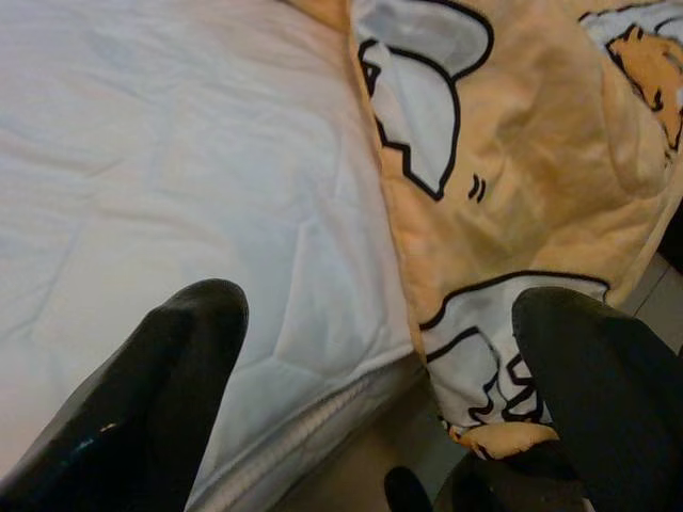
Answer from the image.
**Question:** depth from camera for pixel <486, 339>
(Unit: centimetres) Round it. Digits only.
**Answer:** 35

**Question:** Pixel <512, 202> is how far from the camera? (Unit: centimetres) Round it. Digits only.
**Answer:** 35

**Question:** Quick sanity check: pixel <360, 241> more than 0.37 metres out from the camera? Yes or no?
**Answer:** no

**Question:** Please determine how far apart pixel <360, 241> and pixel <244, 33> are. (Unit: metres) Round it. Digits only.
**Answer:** 0.20

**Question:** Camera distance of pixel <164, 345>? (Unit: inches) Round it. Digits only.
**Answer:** 3

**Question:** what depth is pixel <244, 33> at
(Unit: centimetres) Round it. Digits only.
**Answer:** 34

